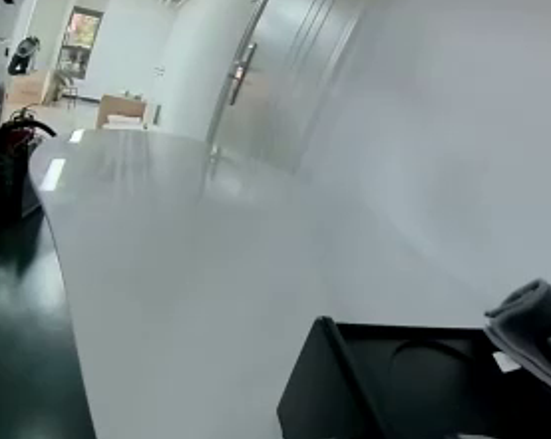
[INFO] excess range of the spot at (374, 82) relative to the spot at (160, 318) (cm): 51.6
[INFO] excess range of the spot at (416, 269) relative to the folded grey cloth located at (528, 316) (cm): 30.7
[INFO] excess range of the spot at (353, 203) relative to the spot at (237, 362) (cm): 50.4
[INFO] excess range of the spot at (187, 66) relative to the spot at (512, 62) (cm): 276.9
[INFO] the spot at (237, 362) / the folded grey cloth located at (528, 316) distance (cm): 21.6
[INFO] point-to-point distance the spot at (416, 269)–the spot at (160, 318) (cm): 38.8
